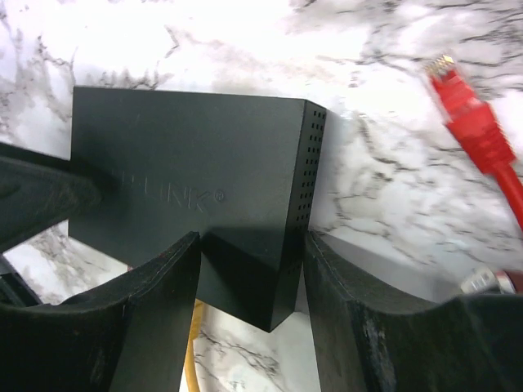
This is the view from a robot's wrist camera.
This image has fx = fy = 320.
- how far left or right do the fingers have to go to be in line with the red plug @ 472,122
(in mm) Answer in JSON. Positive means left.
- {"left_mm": -80}
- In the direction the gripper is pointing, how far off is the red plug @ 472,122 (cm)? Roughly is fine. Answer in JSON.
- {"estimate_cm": 1}
